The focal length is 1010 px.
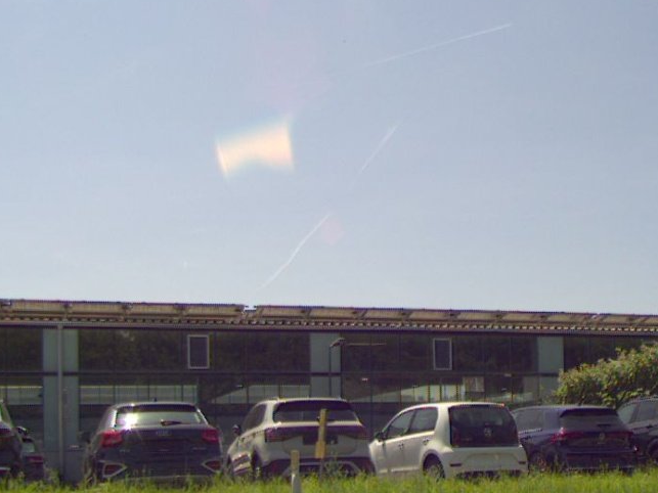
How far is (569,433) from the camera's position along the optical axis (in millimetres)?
16264

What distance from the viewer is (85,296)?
98.7 feet

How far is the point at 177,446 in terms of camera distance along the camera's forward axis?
1127cm

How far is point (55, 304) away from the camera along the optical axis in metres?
28.3

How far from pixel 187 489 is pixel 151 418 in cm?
294

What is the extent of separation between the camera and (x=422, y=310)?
116ft

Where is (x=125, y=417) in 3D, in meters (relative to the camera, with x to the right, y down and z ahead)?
(-2.73, 2.21, 13.50)

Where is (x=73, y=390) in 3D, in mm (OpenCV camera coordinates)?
(-7055, 3824, 28028)

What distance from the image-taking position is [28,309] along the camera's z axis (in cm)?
2807

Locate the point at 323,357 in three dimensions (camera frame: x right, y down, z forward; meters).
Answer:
(-0.14, 3.18, 30.04)

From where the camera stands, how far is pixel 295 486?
11249mm

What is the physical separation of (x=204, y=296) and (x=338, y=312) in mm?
4125

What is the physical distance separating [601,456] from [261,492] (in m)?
6.51

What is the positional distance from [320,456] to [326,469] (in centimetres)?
25

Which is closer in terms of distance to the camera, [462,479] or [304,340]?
[462,479]

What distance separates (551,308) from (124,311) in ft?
47.9

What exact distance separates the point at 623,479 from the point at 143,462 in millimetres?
6353

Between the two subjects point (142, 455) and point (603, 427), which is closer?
point (142, 455)

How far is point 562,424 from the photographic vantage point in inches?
641

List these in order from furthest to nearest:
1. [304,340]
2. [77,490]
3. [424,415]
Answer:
[304,340] > [424,415] > [77,490]

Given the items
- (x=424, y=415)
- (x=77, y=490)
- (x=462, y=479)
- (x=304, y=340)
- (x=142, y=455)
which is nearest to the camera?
(x=77, y=490)

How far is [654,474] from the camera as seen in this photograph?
13.1 m

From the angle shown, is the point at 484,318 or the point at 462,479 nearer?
the point at 462,479
